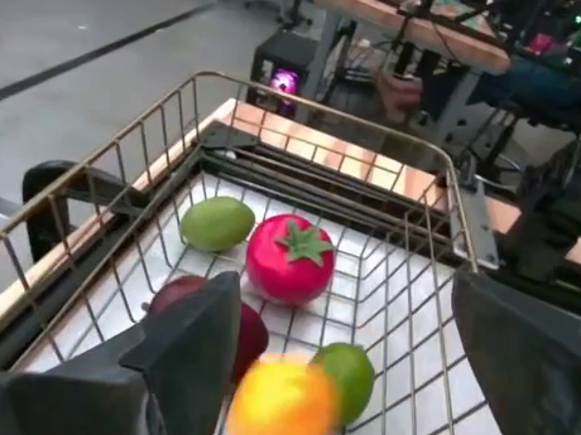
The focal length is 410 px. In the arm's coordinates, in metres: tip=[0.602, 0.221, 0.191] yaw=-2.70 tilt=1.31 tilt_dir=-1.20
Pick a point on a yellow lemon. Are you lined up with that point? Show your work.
Yellow lemon: at (284, 410)
Where the gripper would land if it went straight down: below the picture
Gap right in the picture ≈ 0.007 m
Gap up in the picture ≈ 0.025 m
Picture right, in the arm's axes = (cos(yaw), sin(yaw)) = (cos(-2.70), sin(-2.70)) = (-0.904, -0.427)
Picture up, in the arm's axes = (-sin(yaw), cos(yaw)) = (0.427, -0.904)
Move = gap right × picture right + gap up × picture up = 0.007 × (-0.904, -0.427) + 0.025 × (0.427, -0.904) = (0.004, -0.026) m
Goal = tip + move = (0.602, 0.221) + (0.004, -0.026) = (0.606, 0.195) m
Length of the move = √(0.004² + (-0.026)²) = 0.026 m
Lined up (within 0.02 m)? 0.026 ≥ 0.02, so no
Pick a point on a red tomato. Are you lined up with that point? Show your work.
Red tomato: at (289, 247)
Where the gripper would land if it went straight down: below the picture
Gap right in the picture ≈ 0.005 m
Gap up in the picture ≈ 0.146 m
Picture right, in the arm's axes = (cos(yaw), sin(yaw)) = (cos(-2.70), sin(-2.70)) = (-0.904, -0.427)
Picture up, in the arm's axes = (-sin(yaw), cos(yaw)) = (0.427, -0.904)
Move = gap right × picture right + gap up × picture up = 0.005 × (-0.904, -0.427) + 0.146 × (0.427, -0.904) = (0.058, -0.134) m
Goal = tip + move = (0.602, 0.221) + (0.058, -0.134) = (0.660, 0.087) m
Length of the move = √(0.058² + (-0.134)²) = 0.146 m
Lined up (within 0.02 m)? 0.146 ≥ 0.02, so no
